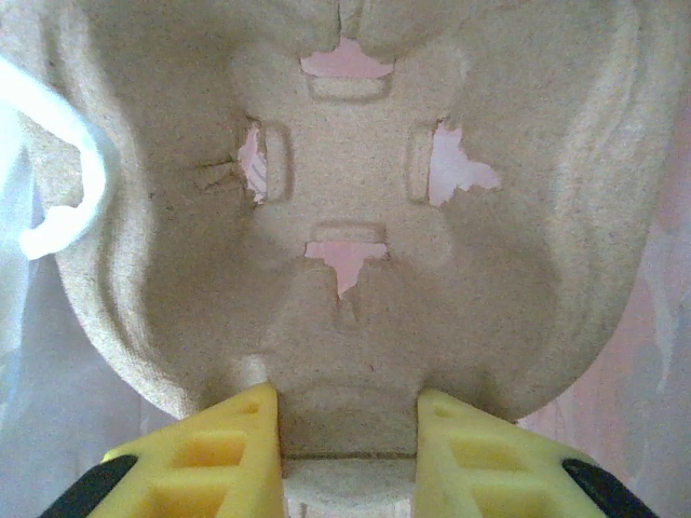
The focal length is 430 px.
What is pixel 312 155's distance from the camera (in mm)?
109

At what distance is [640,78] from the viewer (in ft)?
0.215

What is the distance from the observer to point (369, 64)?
10.4 centimetres

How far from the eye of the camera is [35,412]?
1.119 feet

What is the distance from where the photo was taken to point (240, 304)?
9.7cm

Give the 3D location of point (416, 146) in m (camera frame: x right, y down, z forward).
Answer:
(0.019, -0.029, 0.109)

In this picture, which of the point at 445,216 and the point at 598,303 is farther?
the point at 445,216

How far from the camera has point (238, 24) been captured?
85mm

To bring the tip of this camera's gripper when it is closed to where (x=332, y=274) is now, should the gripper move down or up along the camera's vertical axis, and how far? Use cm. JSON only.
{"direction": "up", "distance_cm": 3.0}

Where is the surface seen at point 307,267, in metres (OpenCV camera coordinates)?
(-0.009, 0.002, 0.109)

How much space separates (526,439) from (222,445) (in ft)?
0.168

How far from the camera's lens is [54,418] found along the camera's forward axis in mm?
340

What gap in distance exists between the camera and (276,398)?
0.273ft

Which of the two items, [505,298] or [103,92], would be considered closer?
[103,92]

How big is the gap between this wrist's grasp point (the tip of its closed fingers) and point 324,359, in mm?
15

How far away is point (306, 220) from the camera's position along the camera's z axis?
11.4 centimetres

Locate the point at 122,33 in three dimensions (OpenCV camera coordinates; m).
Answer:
(-0.036, -0.037, 0.069)

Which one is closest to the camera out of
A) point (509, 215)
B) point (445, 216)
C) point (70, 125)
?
point (70, 125)

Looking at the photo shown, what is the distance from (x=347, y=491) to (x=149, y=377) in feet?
0.148

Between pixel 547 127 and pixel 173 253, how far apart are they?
2.92 inches

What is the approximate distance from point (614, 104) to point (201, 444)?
88 millimetres

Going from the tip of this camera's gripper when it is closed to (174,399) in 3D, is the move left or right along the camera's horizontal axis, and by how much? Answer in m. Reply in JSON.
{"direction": "left", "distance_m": 0.035}

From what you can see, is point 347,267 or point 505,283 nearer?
point 505,283

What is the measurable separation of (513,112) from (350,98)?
4.0 centimetres

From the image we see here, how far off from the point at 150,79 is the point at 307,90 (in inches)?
1.55

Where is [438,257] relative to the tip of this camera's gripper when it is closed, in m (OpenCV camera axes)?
(0.023, -0.034, 0.016)

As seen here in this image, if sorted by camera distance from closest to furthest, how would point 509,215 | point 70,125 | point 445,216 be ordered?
point 70,125 → point 509,215 → point 445,216
